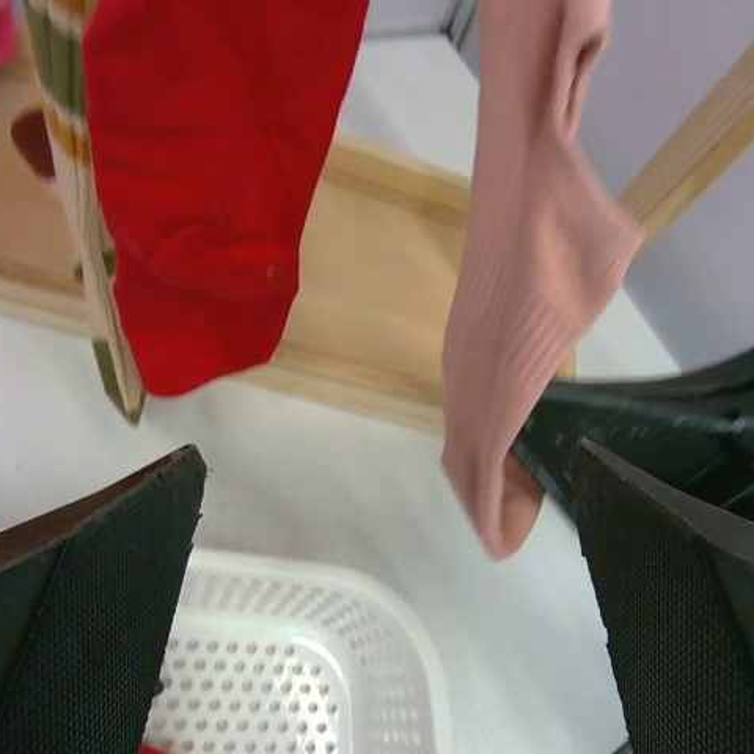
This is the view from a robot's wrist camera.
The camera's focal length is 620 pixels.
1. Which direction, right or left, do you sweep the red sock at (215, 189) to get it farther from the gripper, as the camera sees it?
left
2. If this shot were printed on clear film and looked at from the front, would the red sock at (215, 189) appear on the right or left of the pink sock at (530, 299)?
left
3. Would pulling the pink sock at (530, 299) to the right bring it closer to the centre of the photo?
no
